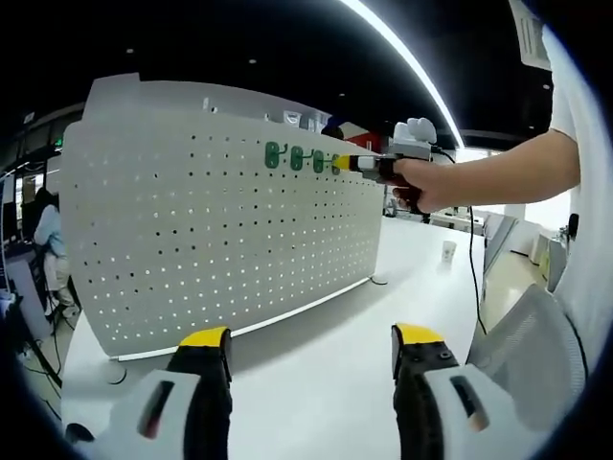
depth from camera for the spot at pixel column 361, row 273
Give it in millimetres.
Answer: Roughly 564 mm from the viewpoint.
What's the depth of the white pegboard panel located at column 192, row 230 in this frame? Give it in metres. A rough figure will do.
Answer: 0.25 m from the camera.
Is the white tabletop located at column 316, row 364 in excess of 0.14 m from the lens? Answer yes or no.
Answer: Yes.
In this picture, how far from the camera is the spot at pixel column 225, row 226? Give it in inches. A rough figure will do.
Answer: I'd say 11 in.
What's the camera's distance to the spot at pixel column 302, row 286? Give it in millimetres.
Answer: Depth: 416 mm.
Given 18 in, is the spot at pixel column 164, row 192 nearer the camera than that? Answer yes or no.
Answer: Yes.
